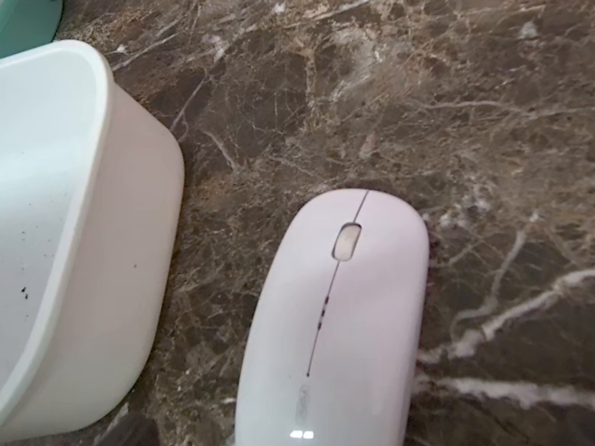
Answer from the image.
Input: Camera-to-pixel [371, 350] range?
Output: Roughly 0.148 m
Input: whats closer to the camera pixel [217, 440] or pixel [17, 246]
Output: Pixel [217, 440]
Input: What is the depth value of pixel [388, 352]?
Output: Roughly 0.148 m
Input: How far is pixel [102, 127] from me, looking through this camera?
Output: Roughly 0.183 m
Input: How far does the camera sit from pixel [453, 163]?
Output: Roughly 0.180 m
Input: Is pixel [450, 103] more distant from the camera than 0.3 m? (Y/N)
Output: N
